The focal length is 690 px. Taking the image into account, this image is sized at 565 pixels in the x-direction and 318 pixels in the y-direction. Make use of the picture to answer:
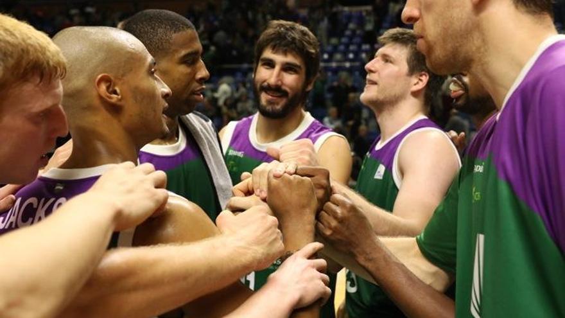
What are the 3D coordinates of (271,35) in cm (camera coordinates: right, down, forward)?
(-6, -74, 416)

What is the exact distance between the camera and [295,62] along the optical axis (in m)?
4.13

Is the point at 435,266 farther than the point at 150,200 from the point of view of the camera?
Yes

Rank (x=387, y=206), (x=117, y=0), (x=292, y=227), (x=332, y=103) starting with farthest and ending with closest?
(x=117, y=0) > (x=332, y=103) > (x=387, y=206) > (x=292, y=227)

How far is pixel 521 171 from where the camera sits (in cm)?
150

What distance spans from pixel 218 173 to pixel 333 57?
12.1 meters

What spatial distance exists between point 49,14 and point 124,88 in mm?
19245

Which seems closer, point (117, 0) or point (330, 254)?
point (330, 254)

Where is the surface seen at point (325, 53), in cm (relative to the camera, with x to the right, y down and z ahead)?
(95, -233, 1525)

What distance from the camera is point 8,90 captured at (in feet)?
4.67

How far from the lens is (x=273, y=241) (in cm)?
174

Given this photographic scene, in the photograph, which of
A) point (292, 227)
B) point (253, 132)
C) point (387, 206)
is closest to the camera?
point (292, 227)

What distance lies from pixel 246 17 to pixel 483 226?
1536cm

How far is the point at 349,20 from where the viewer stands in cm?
1655

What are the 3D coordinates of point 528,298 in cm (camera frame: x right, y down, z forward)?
(53, 30, 148)

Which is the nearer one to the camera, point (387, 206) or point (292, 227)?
point (292, 227)

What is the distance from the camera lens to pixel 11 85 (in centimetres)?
142

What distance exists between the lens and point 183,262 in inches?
60.4

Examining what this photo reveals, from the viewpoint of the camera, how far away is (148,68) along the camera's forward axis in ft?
6.79

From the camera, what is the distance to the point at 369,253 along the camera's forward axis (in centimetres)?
221

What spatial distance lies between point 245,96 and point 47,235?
11791 mm

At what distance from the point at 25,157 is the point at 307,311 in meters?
0.77

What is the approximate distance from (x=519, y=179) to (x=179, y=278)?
0.78m
